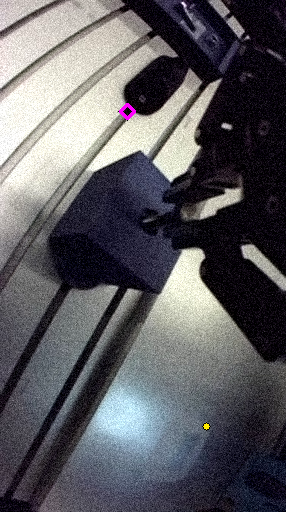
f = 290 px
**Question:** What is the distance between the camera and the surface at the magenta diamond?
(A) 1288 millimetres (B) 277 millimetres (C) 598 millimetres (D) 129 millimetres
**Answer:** B

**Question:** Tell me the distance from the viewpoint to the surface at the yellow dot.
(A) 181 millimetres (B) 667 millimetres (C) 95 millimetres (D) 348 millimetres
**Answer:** D

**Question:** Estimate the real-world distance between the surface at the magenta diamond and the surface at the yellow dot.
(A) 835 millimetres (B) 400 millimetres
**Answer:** B

